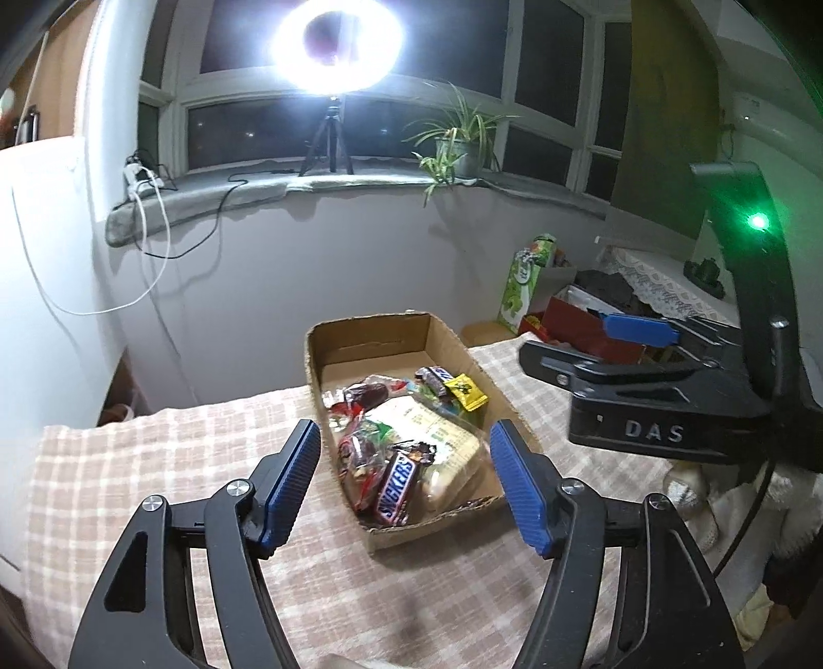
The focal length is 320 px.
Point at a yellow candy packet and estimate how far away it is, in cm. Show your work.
Position in the image: (464, 389)
Edge pixels: (455, 378), (480, 407)
Span in the image = sqrt((480 - 455)^2 + (407 - 378)^2) = 38 px
True span ≈ 4.0 cm
Depth = focal length * true span / span in the image = 320 * 4.0 / 38 = 33.7 cm
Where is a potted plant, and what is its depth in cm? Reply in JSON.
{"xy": [467, 131], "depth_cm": 59.9}
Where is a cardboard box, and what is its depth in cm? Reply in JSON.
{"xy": [395, 345], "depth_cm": 41.8}
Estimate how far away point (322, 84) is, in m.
0.49
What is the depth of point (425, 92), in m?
1.12
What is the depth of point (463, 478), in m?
0.25
